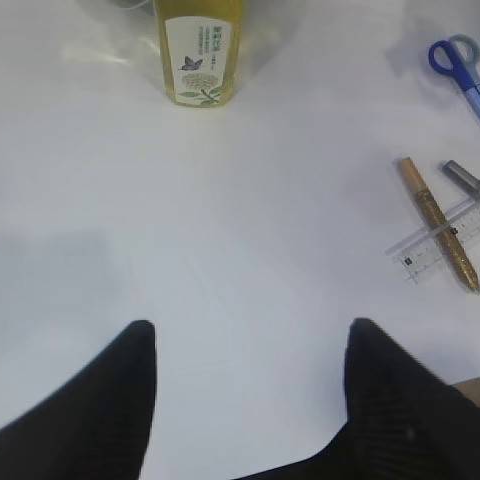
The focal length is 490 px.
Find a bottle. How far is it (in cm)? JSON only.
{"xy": [198, 29], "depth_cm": 32.3}
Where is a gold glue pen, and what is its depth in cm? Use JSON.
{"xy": [447, 240], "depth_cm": 42.0}
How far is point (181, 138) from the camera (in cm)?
42.7
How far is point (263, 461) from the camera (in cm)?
37.3
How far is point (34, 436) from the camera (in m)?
0.071
